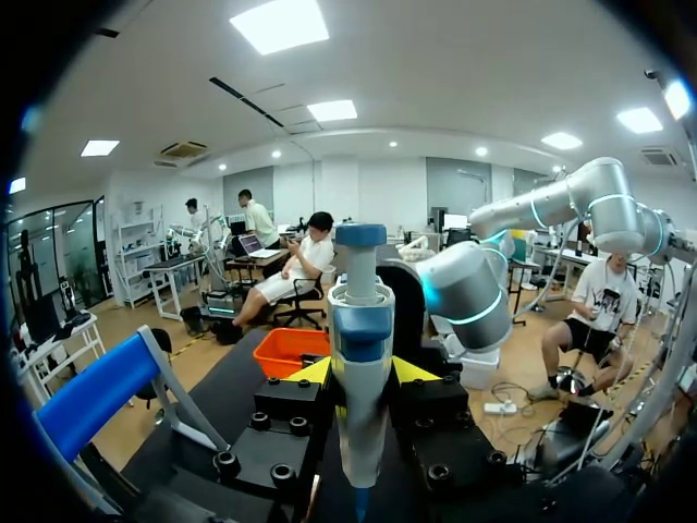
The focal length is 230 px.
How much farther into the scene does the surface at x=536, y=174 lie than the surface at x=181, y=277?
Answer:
0.7 metres
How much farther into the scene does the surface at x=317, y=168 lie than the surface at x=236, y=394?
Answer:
4.6 metres
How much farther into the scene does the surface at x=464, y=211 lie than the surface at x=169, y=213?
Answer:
1.3 metres
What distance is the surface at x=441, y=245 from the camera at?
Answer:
4.5 metres
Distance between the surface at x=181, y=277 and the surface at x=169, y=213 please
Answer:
1.5 metres
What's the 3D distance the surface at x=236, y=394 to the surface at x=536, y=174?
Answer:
7.0 metres
